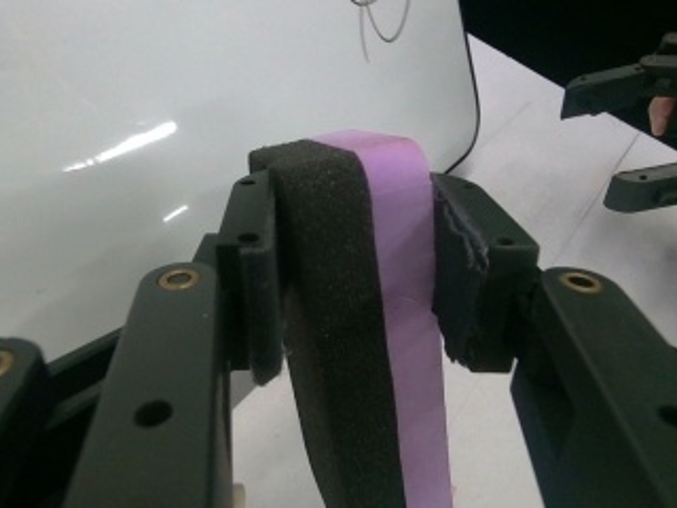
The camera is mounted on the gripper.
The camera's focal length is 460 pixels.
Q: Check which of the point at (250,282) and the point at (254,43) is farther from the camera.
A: point at (254,43)
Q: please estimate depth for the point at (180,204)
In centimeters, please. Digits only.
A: 16.5
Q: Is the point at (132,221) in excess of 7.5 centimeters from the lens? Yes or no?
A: Yes.
